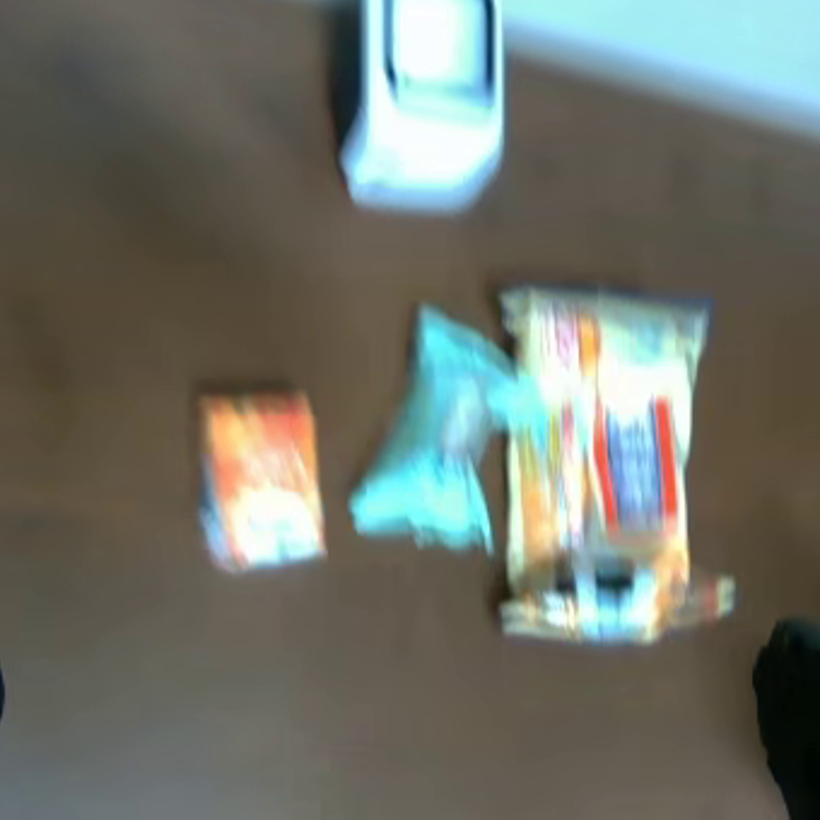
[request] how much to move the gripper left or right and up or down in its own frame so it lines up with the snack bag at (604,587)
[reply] Right: 12.1 centimetres, then down: 20.1 centimetres
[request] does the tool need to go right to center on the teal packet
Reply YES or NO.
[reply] YES
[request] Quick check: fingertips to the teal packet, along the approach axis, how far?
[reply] Around 26.5 centimetres
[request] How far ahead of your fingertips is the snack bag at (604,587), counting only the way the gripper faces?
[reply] Around 25.0 centimetres
